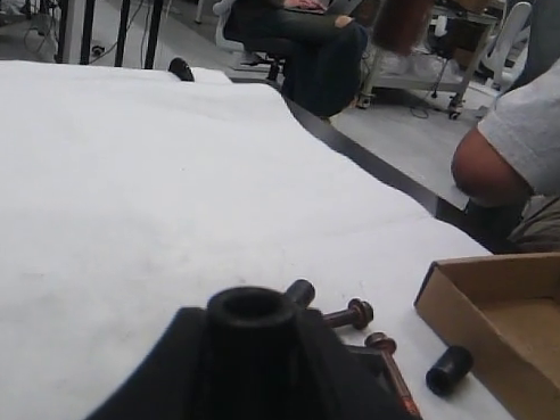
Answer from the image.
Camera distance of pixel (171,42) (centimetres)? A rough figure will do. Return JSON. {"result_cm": 390}
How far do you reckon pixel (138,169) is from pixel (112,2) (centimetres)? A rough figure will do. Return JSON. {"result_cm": 319}
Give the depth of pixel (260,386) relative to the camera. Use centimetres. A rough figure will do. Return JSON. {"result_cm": 11}
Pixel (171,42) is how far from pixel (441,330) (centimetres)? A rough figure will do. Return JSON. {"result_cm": 383}
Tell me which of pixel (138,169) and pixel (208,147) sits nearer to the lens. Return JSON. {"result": "pixel (138,169)"}
